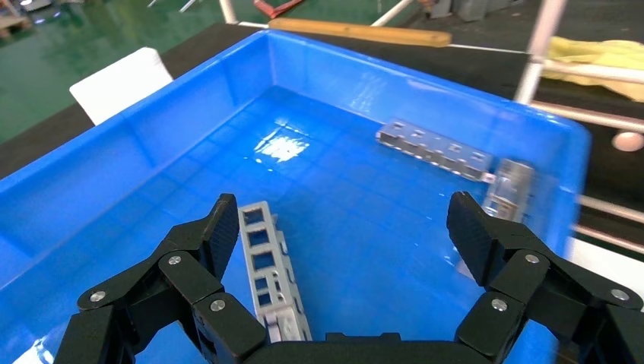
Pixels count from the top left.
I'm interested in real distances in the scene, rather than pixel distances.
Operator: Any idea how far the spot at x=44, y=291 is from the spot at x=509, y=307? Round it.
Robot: 32 centimetres
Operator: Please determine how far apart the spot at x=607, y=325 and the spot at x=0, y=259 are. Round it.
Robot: 36 centimetres
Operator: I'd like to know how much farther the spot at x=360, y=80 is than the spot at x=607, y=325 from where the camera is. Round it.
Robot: 29 centimetres
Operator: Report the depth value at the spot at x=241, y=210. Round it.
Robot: 28 centimetres
